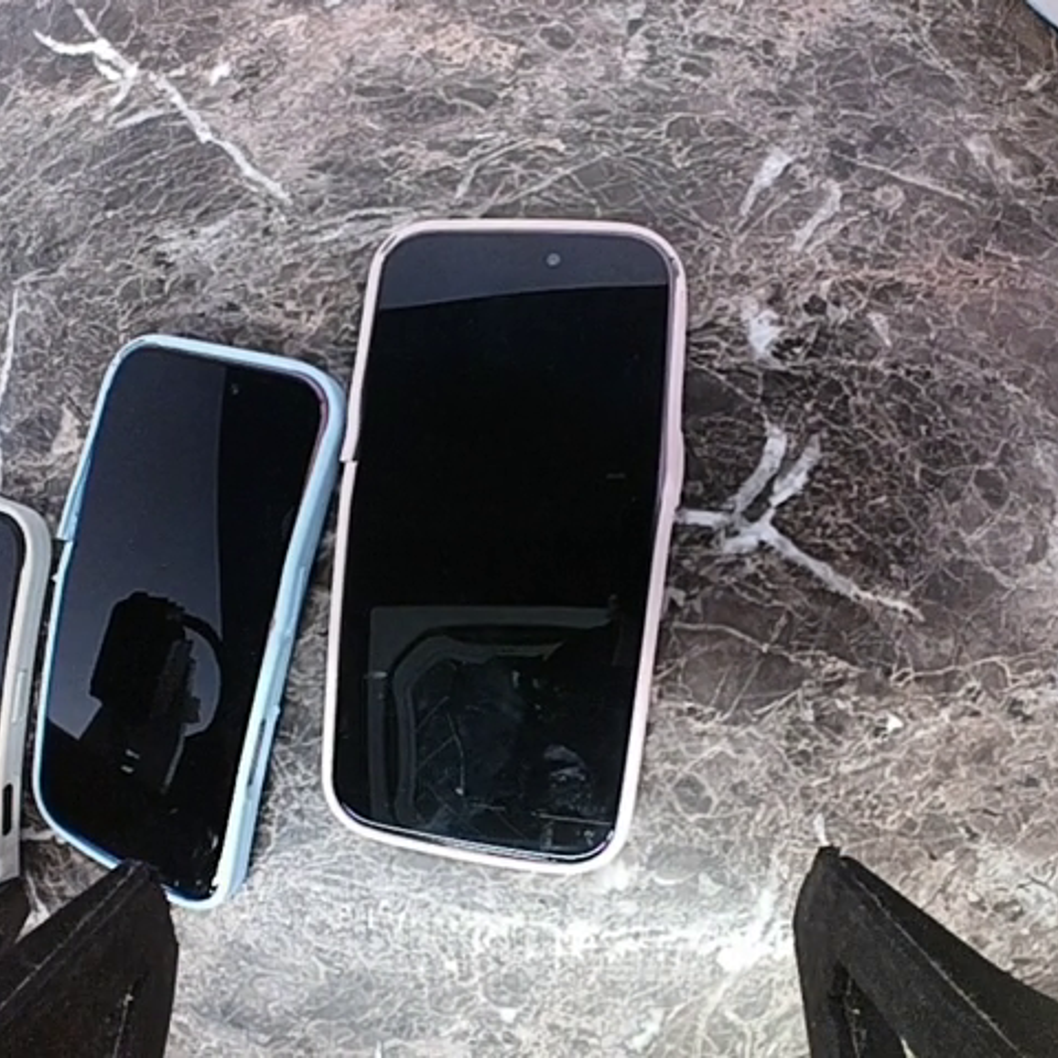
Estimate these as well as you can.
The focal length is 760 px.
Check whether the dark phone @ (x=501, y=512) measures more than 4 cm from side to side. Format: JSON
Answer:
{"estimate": true}
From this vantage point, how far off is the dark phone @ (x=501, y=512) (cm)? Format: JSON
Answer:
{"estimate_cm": 16.8}
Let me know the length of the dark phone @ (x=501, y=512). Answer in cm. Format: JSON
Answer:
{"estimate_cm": 14.7}
